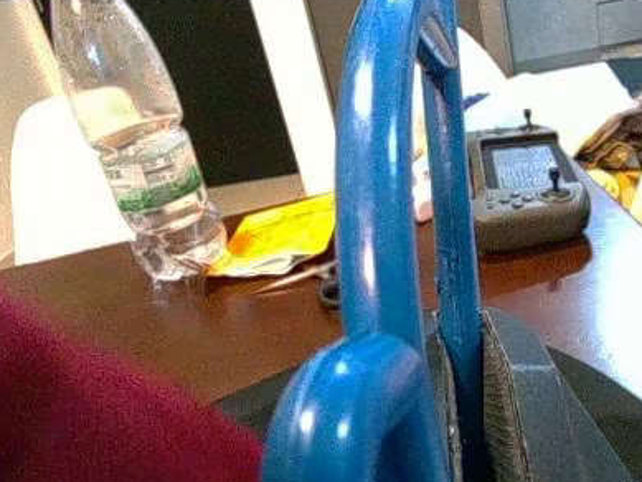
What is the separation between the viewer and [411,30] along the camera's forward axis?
7.2cm

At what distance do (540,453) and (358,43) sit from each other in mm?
48

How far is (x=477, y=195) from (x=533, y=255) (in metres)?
0.070

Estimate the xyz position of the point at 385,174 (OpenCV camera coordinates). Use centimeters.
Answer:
(0.6, -0.6, 6.3)

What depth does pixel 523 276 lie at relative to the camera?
0.463m

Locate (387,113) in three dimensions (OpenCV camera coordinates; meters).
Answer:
(0.006, -0.012, 0.064)

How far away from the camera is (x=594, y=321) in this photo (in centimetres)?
39.5

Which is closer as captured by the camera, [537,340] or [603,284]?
[537,340]

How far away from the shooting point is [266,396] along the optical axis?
1.138ft

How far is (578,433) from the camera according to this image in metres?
0.074

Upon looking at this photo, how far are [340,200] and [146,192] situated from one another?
0.527 metres

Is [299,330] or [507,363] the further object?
[299,330]

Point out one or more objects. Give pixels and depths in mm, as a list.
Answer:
- blue bars [398,162]: 63 mm

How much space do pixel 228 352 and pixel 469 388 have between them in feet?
1.339

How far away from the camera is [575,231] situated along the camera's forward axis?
0.483 m

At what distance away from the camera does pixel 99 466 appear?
0.301 feet

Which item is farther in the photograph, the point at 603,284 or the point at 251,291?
the point at 251,291

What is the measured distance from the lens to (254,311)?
535mm
